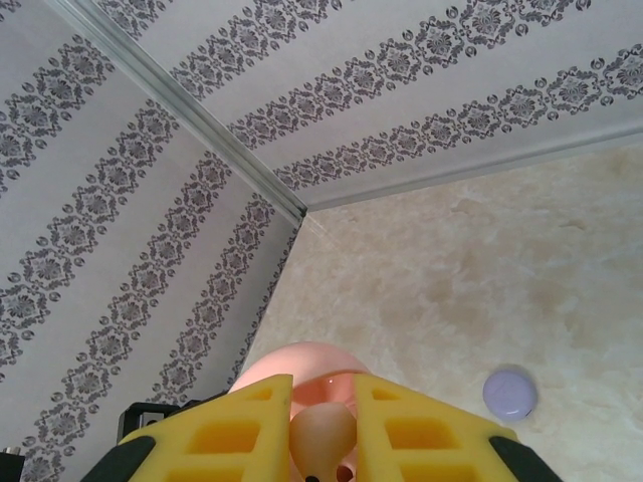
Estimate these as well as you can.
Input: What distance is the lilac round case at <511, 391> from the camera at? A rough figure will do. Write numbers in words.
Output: thirty-nine centimetres
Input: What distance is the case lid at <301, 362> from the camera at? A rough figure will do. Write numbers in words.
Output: ten centimetres
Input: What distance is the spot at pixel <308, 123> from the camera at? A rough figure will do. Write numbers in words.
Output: sixty-nine centimetres
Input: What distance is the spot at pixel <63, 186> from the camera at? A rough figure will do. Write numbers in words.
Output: fifty-nine centimetres
